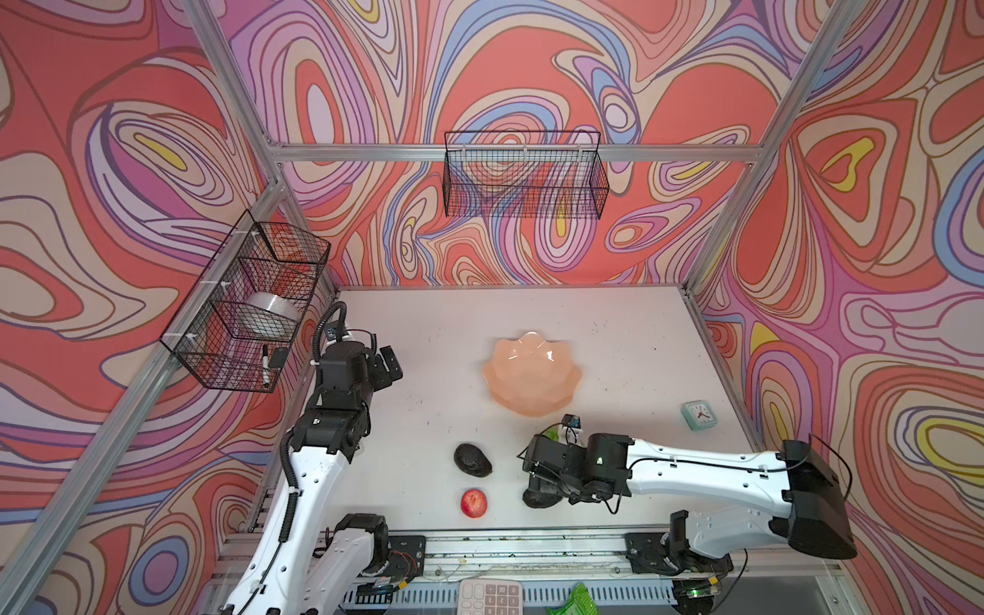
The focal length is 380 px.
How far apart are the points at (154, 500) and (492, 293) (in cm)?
94.0
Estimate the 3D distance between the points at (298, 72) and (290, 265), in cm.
45.9
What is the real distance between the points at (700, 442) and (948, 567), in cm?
40.1
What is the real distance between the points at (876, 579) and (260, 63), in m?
1.54
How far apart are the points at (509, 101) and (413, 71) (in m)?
0.22
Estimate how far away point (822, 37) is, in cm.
74.9
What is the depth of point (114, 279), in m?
0.56
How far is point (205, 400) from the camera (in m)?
0.73
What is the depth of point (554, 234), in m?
1.14
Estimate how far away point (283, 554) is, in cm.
40.9
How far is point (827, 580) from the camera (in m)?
0.73
